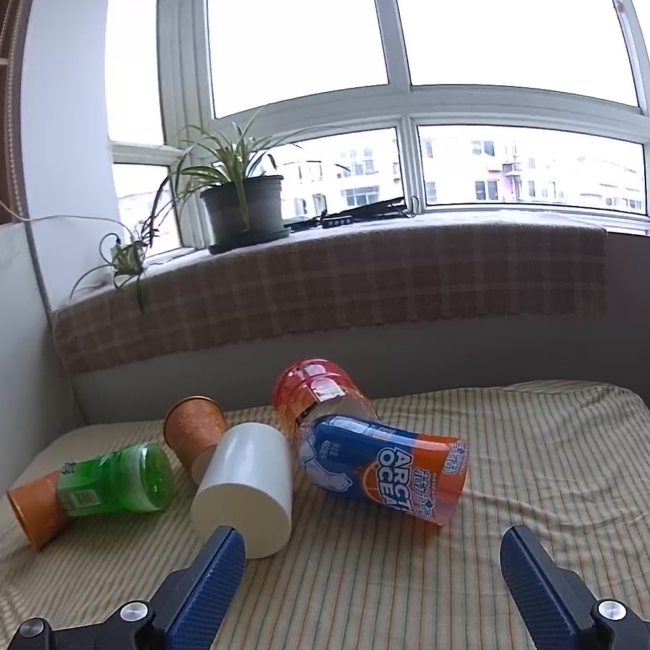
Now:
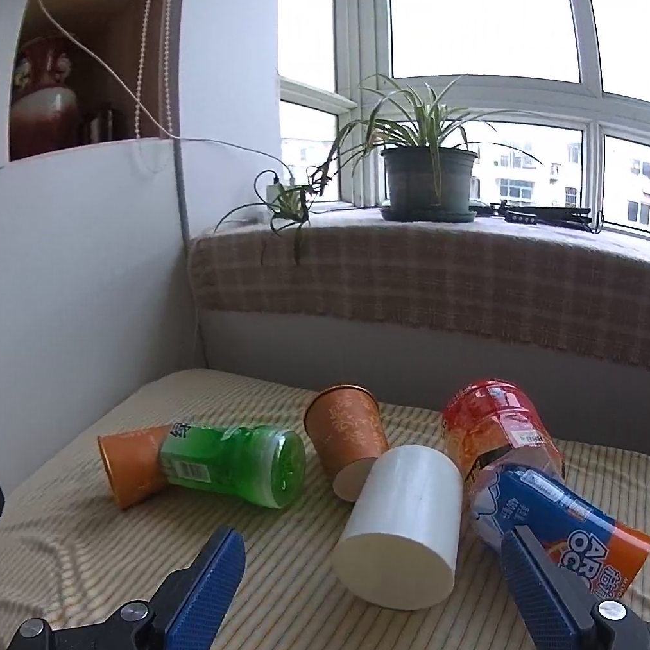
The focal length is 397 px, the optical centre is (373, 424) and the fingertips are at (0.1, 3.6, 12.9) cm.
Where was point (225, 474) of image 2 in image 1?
[109, 493]
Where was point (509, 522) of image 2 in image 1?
[328, 461]
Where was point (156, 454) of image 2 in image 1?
[54, 493]
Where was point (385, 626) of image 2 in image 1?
[252, 574]
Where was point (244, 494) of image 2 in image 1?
[127, 506]
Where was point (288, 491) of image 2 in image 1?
[162, 495]
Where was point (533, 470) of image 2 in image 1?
[340, 415]
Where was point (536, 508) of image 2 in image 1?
[346, 442]
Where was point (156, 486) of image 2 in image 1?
[60, 522]
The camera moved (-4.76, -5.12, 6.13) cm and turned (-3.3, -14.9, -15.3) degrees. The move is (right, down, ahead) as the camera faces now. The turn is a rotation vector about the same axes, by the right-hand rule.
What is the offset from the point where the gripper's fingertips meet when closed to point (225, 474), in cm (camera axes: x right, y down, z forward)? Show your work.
In image 1: (109, 493)
Lens distortion: too large to triangulate
Depth ≈ 29.2 cm
Right of the camera ≈ -11.5 cm
Down from the camera ≈ 3.9 cm
Offset = (right, down, depth) - fingertips = (-11.5, 3.9, 29.2) - (0.1, 3.6, 12.9) = (-11.6, 0.3, 16.3) cm
Is that point where the fingertips would close? no
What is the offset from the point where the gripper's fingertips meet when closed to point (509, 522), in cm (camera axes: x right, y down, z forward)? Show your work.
In image 1: (328, 461)
Lens distortion: too large to triangulate
Depth ≈ 23.5 cm
Right of the camera ≈ 8.6 cm
Down from the camera ≈ 6.2 cm
Offset = (right, down, depth) - fingertips = (8.6, 6.2, 23.5) - (0.1, 3.6, 12.9) = (8.5, 2.6, 10.6) cm
Is that point where the fingertips would close? no
